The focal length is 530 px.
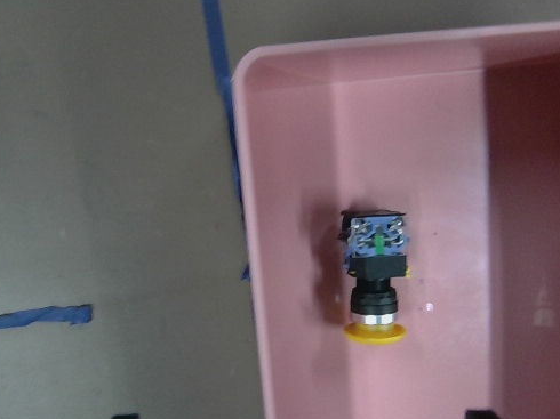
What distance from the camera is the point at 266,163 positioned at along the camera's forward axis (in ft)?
1.071

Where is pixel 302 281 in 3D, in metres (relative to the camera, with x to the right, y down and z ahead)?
(0.014, 0.046, 0.340)

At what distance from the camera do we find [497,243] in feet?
1.182

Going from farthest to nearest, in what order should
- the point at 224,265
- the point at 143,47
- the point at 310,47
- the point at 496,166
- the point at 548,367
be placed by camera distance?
the point at 548,367 > the point at 496,166 > the point at 224,265 > the point at 143,47 > the point at 310,47

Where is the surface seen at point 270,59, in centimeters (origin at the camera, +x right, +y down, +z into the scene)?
(-0.4, -6.3, 22.8)

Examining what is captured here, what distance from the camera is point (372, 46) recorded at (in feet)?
0.760

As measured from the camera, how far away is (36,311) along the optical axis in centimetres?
31.6

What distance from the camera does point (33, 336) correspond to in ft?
1.043

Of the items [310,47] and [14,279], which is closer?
[310,47]

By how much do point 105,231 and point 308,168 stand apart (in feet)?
0.424

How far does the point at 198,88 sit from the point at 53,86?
8.2 centimetres

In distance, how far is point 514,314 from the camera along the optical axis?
1.213 ft

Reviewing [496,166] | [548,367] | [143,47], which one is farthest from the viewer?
[548,367]

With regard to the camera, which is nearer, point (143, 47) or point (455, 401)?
point (143, 47)

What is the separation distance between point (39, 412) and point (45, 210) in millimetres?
130

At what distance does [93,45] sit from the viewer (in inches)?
11.89

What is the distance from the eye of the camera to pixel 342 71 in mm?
288

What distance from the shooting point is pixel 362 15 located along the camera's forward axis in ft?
1.068

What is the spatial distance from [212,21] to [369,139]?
118 millimetres

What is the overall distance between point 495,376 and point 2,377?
328 millimetres

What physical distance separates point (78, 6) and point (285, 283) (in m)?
0.203

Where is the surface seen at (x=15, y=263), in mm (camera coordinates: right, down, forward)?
(-158, 32, 310)

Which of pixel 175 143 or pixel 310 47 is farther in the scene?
pixel 175 143
